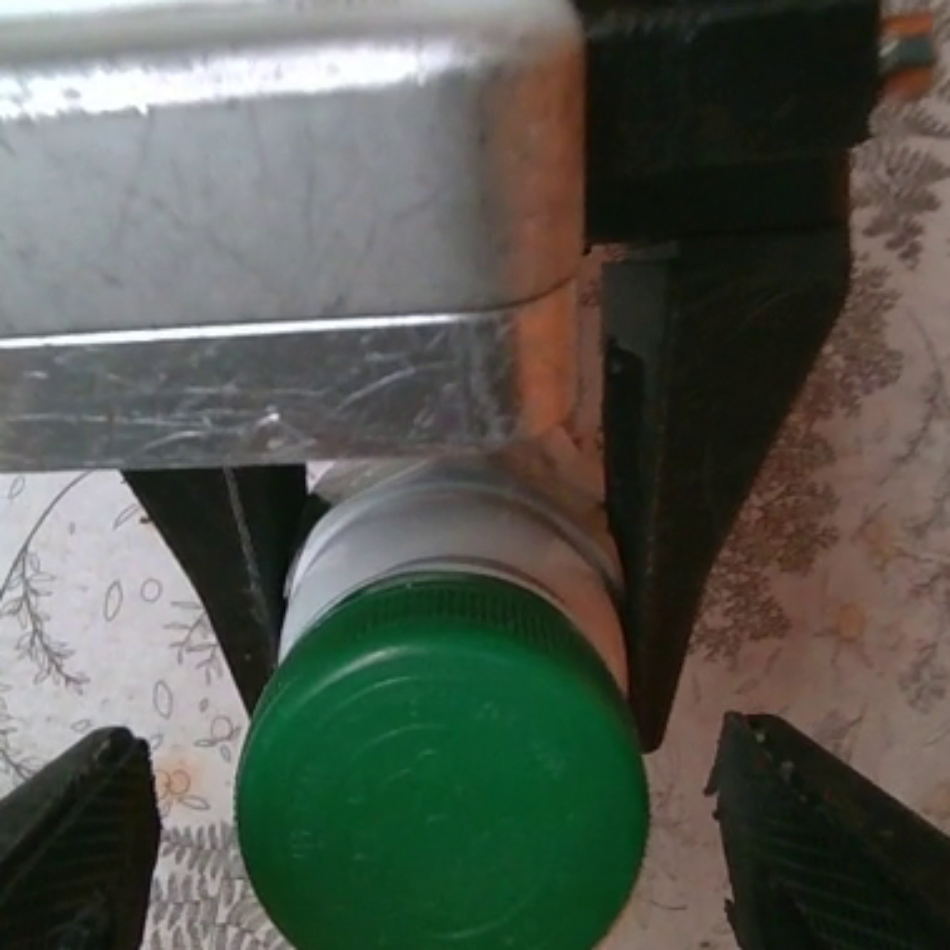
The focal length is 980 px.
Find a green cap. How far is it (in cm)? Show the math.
Pixel: (447, 803)
Endpoints: (236, 790), (645, 790)
Span in the image = 645 - 236 = 409 px
Actual span: about 3.9 cm
Depth = focal length * actual span / span in the image = 980 * 3.9 / 409 = 9.3 cm
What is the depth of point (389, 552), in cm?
11.1
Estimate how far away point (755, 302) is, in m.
0.11
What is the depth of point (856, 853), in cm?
6.5
